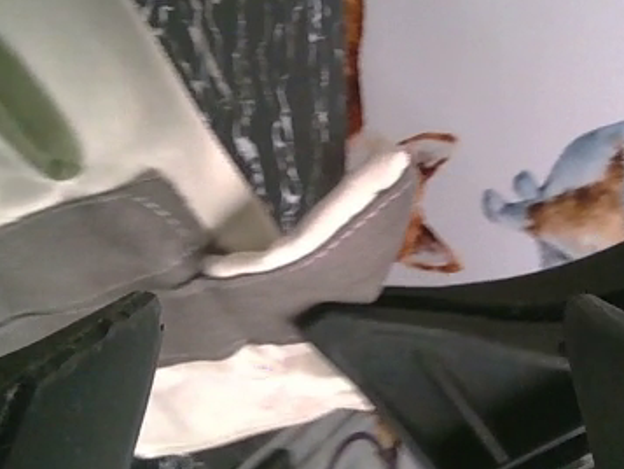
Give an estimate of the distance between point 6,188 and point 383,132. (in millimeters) About 577mm
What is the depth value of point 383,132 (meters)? About 0.724m
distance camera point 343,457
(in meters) About 0.700m
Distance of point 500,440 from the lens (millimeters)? About 217mm
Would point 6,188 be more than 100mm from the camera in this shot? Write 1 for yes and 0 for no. 1
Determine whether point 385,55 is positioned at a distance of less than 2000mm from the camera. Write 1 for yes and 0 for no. 1
